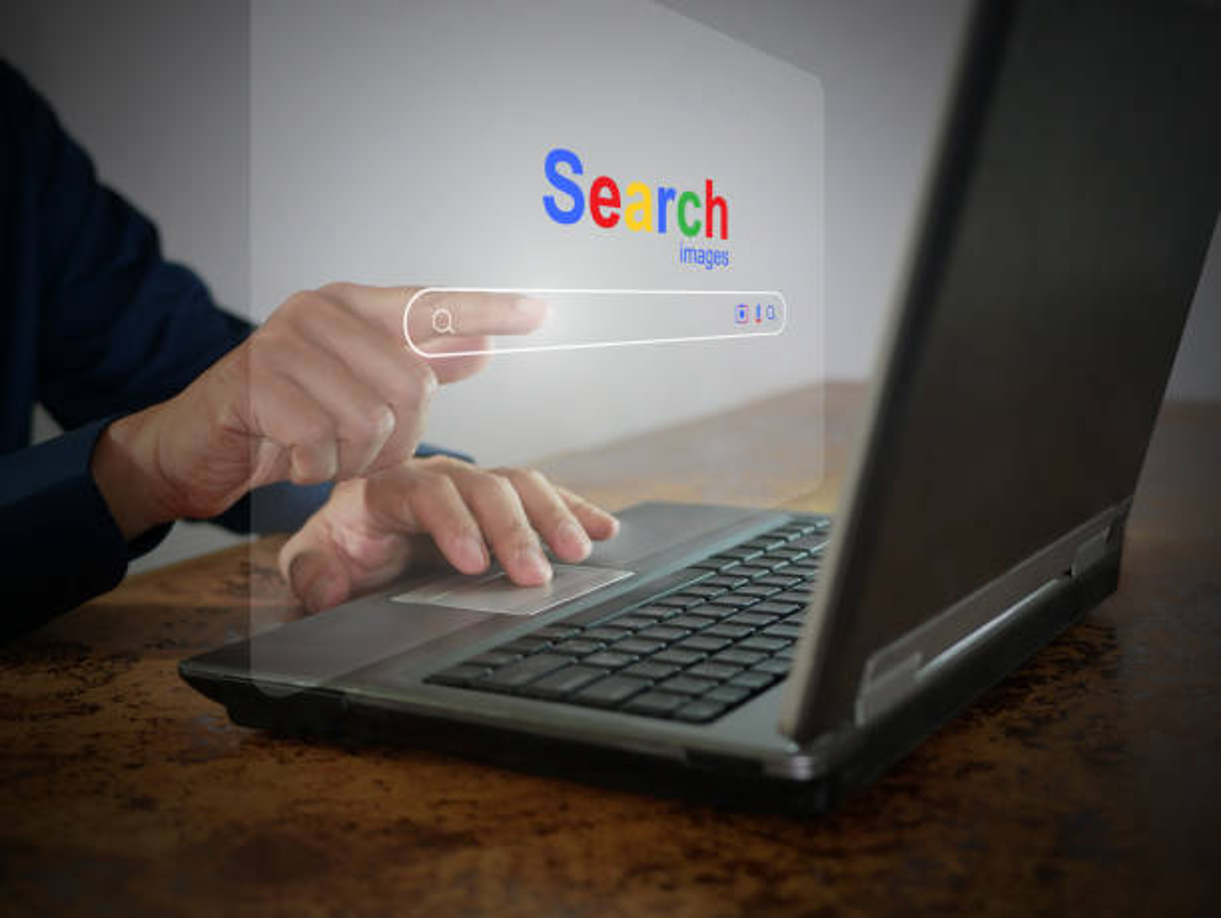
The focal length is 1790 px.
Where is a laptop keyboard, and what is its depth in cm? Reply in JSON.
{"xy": [671, 639], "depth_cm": 65.2}
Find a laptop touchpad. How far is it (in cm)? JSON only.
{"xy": [507, 593], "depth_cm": 76.2}
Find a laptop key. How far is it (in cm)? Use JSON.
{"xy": [525, 671], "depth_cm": 61.4}
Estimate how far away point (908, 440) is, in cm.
51.6
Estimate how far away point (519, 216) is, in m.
0.811
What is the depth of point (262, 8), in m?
0.689
